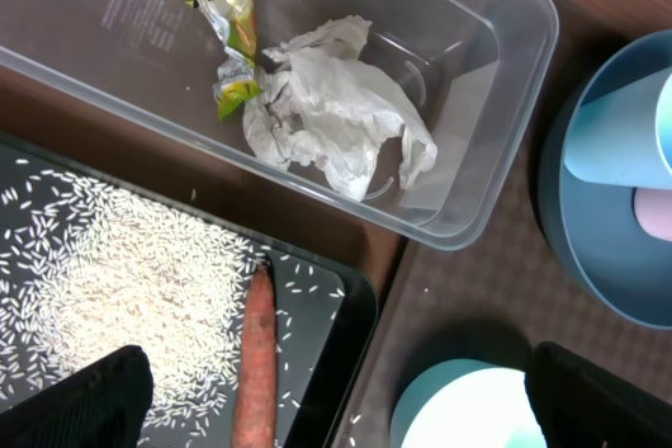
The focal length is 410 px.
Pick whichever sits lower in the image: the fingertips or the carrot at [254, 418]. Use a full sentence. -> The carrot at [254, 418] is lower in the image.
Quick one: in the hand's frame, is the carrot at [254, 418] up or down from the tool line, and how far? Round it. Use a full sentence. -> The vertical component of the carrot's offset from the gripper axis, in the wrist image, is 0.14 m down.
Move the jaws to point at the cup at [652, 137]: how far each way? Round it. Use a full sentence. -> Depth aside, aligning with the cup at [652, 137] needs a move of 0.18 m to the right and 0.01 m up.
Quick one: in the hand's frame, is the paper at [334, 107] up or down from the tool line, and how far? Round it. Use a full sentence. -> The TCP, moving up or down in the end effector's frame to center on the paper at [334, 107], needs to go 0.03 m up.
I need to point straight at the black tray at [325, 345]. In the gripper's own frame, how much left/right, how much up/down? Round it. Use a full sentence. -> The in-plane displacement from the gripper axis to the black tray at [325, 345] amounts to 0.01 m to the left and 0.12 m down.
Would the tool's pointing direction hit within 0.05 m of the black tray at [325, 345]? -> No
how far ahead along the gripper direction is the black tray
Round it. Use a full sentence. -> To be level with the black tray, the gripper must still advance 0.14 m.
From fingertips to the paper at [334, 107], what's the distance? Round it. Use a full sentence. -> From the end effector fingertips to the paper at [334, 107] it is 0.15 m.
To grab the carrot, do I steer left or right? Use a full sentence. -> The lateral correction needed for the carrot is to the left.
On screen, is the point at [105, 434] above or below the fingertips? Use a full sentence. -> In the shot, the point at [105, 434] is below the fingertips.
